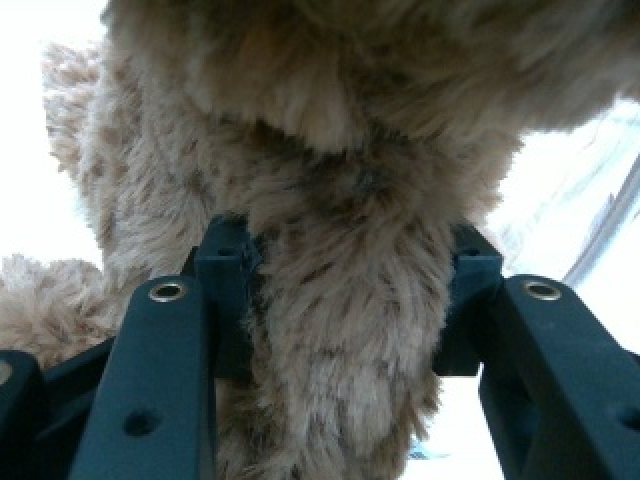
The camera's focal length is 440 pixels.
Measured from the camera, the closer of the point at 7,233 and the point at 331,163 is the point at 331,163.
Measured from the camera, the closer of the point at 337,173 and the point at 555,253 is the point at 337,173.
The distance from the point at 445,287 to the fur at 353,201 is 23 millimetres.
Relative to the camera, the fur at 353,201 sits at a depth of 81 millimetres.
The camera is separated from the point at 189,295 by 71 millimetres.
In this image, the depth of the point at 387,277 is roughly 79 millimetres.
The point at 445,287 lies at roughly 79 millimetres from the camera.
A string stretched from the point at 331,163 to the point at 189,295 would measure 35 millimetres.
